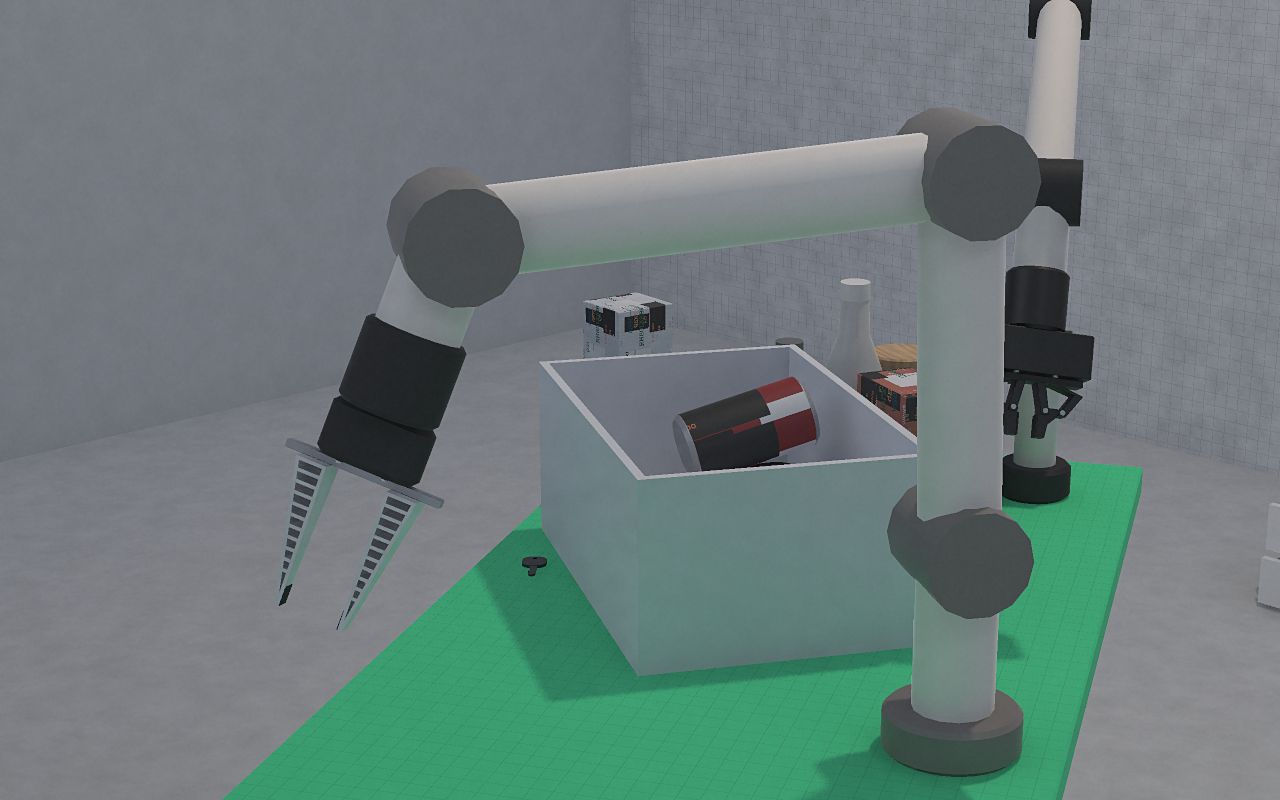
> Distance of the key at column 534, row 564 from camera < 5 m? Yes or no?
yes
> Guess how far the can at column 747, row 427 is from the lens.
Its depth is about 1.95 m.
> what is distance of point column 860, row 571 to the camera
Somewhere near 1.81 m.
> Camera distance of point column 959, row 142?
It's roughly 1.47 m from the lens.
